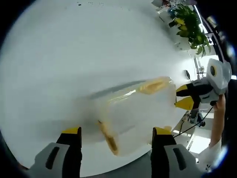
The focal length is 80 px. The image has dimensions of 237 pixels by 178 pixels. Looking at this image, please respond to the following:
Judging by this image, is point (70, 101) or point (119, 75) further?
point (119, 75)

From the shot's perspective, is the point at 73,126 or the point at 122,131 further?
the point at 122,131

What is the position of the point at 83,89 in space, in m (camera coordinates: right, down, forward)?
(-0.067, -0.004, 0.141)

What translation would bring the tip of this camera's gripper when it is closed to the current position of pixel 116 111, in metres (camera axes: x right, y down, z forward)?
(0.001, -0.007, 0.039)

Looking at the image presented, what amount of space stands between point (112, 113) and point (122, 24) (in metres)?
0.25

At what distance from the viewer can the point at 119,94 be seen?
16.7cm

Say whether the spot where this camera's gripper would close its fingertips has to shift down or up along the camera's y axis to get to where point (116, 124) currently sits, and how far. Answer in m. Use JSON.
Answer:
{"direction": "down", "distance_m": 0.023}

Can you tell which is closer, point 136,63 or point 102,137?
point 102,137

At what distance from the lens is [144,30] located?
213 mm

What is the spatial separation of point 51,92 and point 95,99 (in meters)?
0.10

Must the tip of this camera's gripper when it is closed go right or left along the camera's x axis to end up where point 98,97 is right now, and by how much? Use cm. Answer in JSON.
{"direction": "left", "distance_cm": 3.6}

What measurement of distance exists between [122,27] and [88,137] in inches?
12.04

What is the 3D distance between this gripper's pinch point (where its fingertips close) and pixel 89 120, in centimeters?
5.9

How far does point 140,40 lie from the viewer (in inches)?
7.92

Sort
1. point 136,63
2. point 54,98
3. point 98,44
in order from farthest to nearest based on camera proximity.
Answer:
point 136,63
point 98,44
point 54,98

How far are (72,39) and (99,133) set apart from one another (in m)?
0.22

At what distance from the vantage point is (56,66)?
11.6cm

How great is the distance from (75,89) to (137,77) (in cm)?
14.3

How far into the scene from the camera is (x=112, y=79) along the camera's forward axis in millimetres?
165

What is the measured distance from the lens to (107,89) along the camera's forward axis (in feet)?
0.53

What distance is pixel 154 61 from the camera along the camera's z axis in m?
0.22

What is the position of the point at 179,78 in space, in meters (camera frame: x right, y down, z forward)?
(0.323, -0.066, 0.309)

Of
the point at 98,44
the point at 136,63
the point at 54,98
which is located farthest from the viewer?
the point at 136,63

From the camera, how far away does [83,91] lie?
141 mm

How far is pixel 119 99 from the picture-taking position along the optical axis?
165mm

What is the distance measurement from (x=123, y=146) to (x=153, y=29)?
446 millimetres

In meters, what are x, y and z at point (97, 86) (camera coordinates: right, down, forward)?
(-0.040, -0.009, 0.152)
